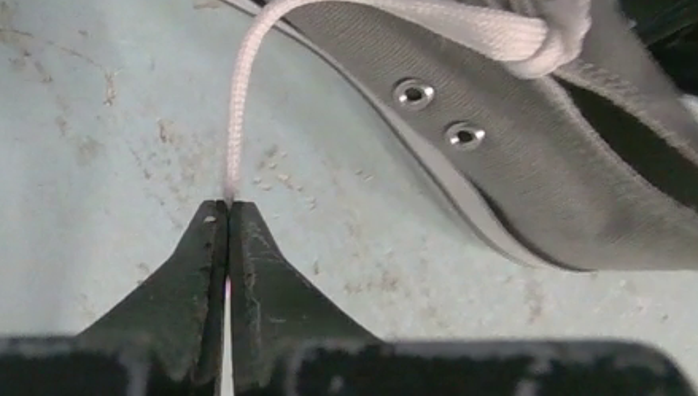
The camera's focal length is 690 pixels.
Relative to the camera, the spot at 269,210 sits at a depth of 202 millimeters.
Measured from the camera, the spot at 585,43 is 169 millimeters away.
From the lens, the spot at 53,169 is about 173 millimeters away.
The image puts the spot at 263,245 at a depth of 115 millimeters.
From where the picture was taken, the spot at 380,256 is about 221 millimeters away.
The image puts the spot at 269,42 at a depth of 195 millimeters.
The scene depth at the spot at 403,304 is 227 millimeters.
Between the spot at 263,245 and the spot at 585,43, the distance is 99 millimeters.
